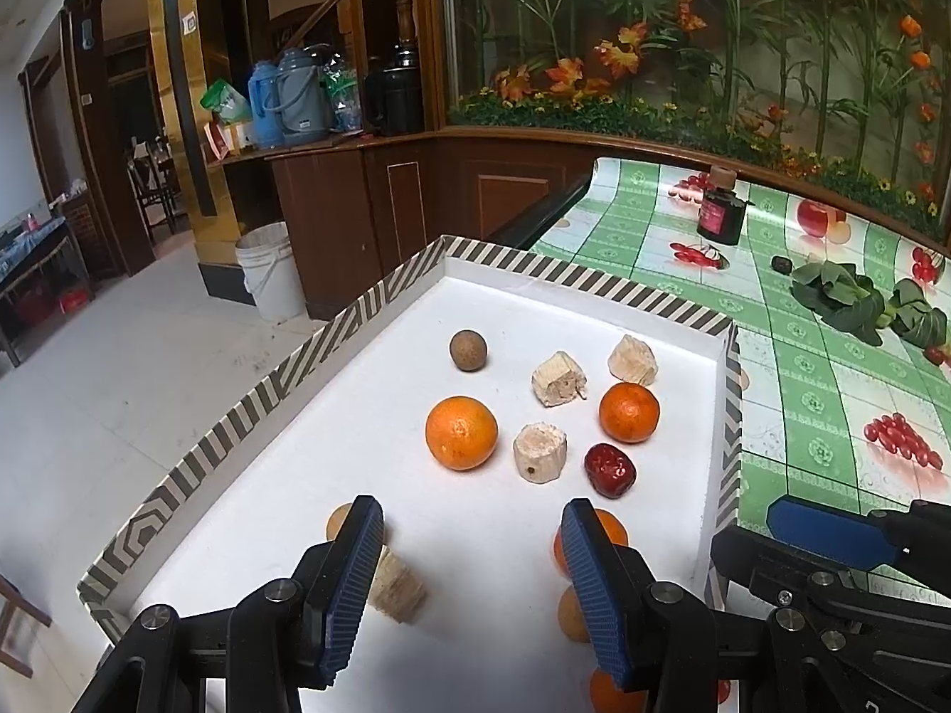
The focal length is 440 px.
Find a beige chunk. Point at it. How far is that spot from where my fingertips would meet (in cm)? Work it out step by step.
Where the fingertips would meet: pixel (469, 519), depth ≈ 13.1 cm
Beige chunk: pixel (556, 381), depth ≈ 22.9 cm
Forward = object depth − fingertip depth = 22.9 − 13.1 = 9.8 cm
Right of the fingertips ≈ 4.6 cm
Down from the fingertips ≈ -4.7 cm
Straight-line distance = √(forward² + right² + down²) = √(9.8² + 4.6² + (-4.7)²) = 11.8 cm
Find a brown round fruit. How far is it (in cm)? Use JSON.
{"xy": [568, 622], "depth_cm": 14.5}
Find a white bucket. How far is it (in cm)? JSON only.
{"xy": [264, 252], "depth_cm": 157.8}
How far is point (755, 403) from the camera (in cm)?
24.9
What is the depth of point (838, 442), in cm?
21.7
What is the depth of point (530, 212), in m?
0.498
